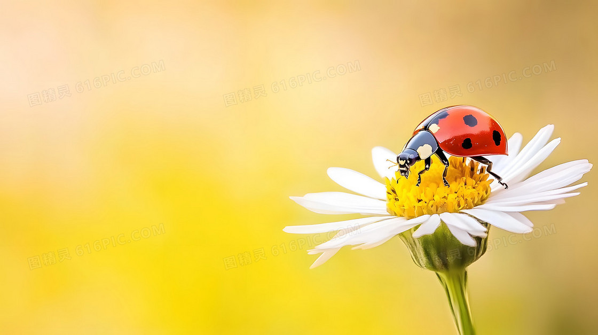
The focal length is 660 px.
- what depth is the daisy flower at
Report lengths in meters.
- Estimated at 0.044 m.
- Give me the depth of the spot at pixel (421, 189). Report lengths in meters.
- Estimated at 0.045 m.
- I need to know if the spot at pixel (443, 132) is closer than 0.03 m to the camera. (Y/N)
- N
